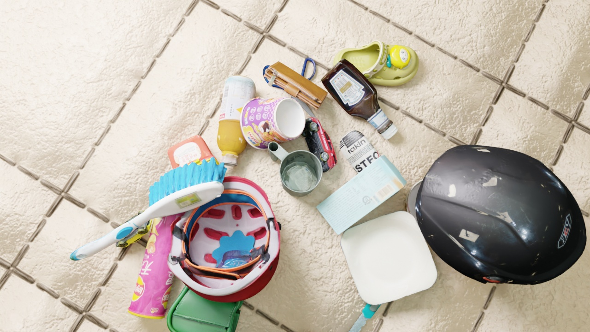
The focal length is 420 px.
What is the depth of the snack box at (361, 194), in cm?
85.3
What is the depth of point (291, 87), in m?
0.865
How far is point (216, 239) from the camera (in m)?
0.744
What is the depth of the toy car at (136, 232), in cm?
85.0
